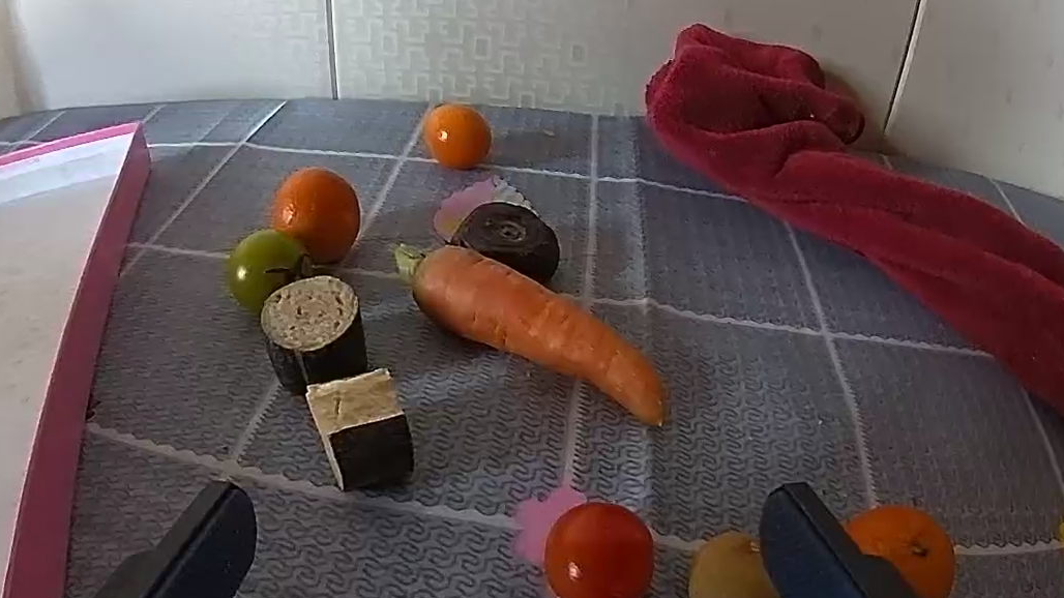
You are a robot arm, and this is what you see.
The overall length of the carrot at (470, 294) works out to 10.8 cm.
Edge to edge, the carrot at (470, 294) spans 2.5 cm.
In the comparison between the red tomato at (597, 556) and the carrot at (470, 294), the closer to the camera is the red tomato.
From the red tomato at (597, 556) to the carrot at (470, 294) it is 10.4 cm.
